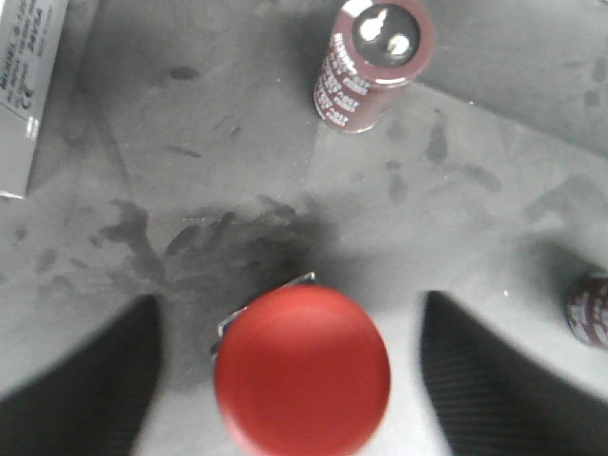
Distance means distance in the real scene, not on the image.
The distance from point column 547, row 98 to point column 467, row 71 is 3.5 cm.
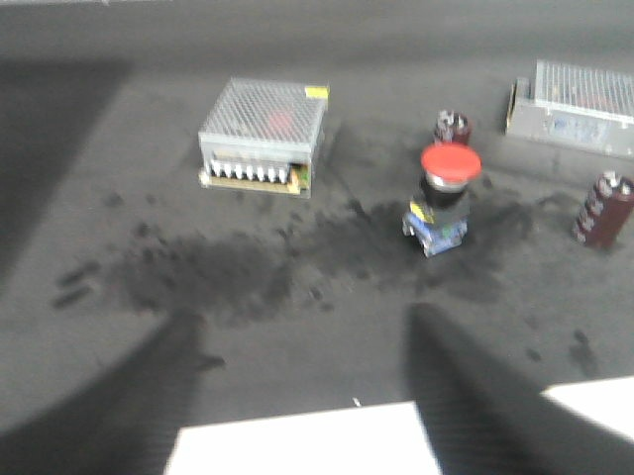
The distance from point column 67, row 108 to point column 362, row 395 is 42.8 cm.
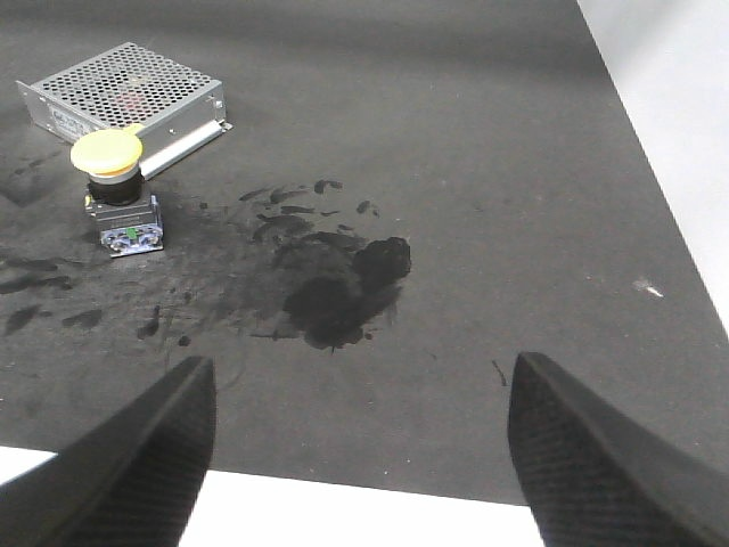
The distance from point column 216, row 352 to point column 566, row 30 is 55.7 cm.
